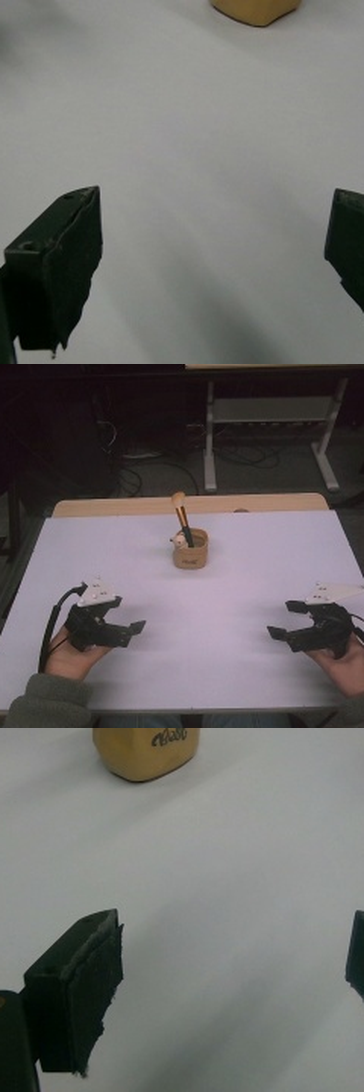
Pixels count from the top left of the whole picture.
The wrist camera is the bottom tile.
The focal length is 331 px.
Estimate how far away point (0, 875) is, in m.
0.21
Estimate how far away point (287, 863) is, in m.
0.22
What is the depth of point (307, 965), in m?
0.18
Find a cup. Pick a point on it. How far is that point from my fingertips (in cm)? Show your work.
Where the fingertips would meet: at (234, 931), depth ~ 11.4 cm
Cup: at (146, 751), depth ~ 23.7 cm
Forward = object depth - fingertip depth = 23.7 - 11.4 = 12.3 cm
Right of the fingertips ~ -5.3 cm
Down from the fingertips ~ -12.2 cm
Distance = sqrt(forward**2 + right**2 + down**2) = sqrt(12.3**2 + (-5.3)**2 + (-12.2)**2) = 18.1 cm
